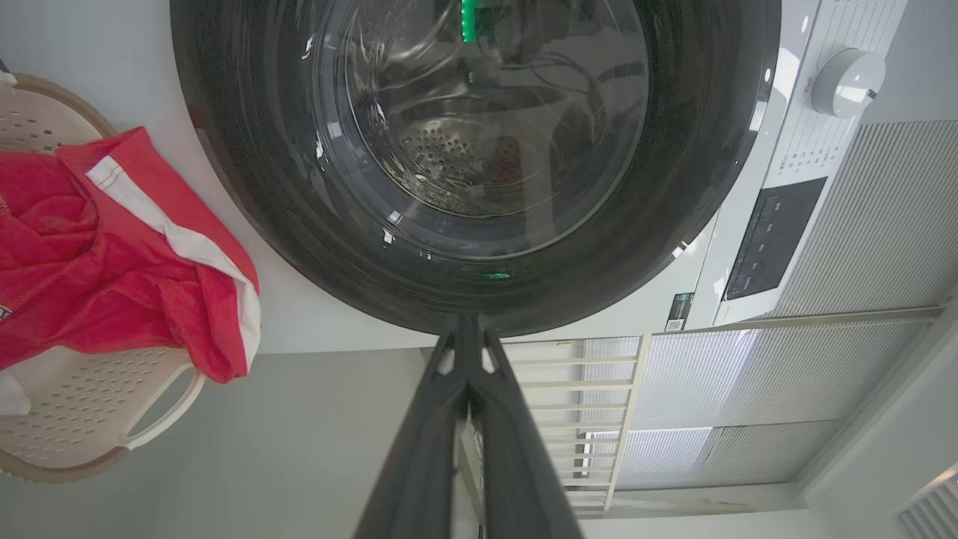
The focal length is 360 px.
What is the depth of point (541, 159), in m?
0.393
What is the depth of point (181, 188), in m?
0.363
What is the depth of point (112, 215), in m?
0.304
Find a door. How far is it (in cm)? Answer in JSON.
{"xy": [262, 188], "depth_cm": 34.8}
